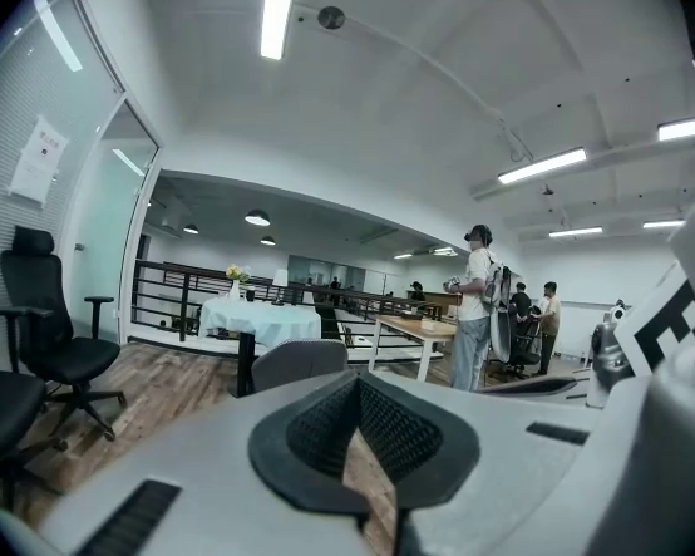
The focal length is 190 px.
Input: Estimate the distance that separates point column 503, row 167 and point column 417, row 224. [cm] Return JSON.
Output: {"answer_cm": 209.5}
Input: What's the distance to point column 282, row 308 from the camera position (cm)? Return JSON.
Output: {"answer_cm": 176.7}
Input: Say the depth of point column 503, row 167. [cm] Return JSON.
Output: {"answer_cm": 256.5}
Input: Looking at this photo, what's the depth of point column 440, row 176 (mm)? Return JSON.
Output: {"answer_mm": 3233}
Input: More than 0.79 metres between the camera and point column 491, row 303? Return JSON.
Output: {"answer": true}
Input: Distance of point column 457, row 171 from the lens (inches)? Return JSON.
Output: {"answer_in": 121.6}
